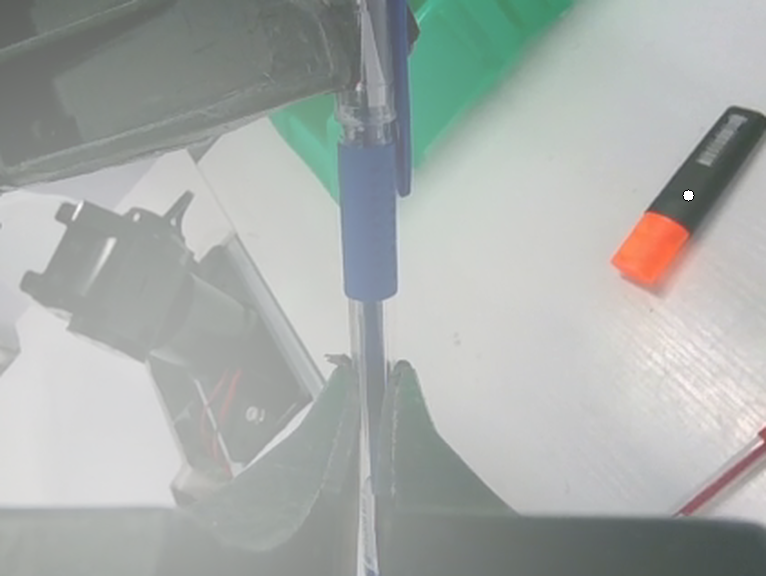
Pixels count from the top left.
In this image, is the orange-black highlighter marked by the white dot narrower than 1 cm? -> No
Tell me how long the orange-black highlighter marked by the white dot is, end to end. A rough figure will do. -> I make the orange-black highlighter marked by the white dot about 11 cm.
